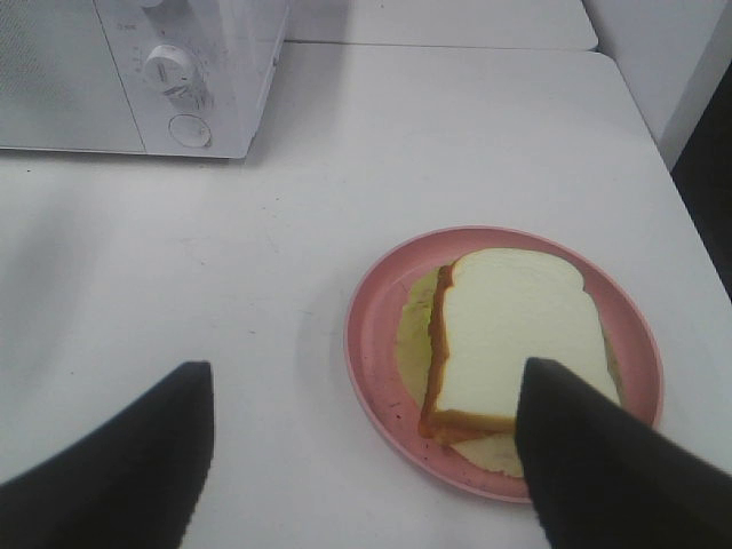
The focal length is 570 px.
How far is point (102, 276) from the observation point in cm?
45.7

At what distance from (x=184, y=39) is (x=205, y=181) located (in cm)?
13.3

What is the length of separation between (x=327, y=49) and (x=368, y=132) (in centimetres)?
16.8

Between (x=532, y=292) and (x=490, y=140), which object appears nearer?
(x=532, y=292)

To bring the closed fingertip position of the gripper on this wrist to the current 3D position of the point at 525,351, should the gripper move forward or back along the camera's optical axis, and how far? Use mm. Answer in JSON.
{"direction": "forward", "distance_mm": 232}

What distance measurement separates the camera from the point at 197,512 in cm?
33.9

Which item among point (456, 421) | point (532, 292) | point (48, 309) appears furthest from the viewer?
point (48, 309)

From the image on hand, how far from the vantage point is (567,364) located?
34.9 cm

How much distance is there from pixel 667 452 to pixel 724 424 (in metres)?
0.362

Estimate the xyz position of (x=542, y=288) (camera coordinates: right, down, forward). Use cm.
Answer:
(11.9, 2.5, 38.5)

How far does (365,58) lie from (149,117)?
0.282 meters

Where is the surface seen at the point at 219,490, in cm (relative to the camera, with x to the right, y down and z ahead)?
(-8.9, 14.4, 34.7)

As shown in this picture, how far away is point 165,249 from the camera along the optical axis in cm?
47.6

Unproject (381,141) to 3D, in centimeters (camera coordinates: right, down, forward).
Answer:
(1.5, -11.2, 57.6)

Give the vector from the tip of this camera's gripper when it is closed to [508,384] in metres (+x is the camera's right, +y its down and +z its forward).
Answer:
(0.084, 0.047, 0.218)

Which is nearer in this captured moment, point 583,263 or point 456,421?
point 456,421

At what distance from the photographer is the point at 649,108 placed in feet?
1.946

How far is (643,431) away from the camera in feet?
0.289

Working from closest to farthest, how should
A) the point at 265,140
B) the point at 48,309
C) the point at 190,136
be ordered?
the point at 48,309 < the point at 190,136 < the point at 265,140

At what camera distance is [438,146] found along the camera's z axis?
56.9cm

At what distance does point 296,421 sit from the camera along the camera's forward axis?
1.233ft

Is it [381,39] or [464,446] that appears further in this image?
[381,39]

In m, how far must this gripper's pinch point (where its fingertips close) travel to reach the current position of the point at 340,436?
0.265

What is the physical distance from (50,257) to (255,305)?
179 mm

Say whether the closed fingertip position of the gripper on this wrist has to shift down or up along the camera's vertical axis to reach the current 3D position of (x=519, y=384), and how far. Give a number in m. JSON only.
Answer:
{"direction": "down", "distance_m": 0.047}

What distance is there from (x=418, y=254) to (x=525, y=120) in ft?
0.795

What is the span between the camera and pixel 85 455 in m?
0.080
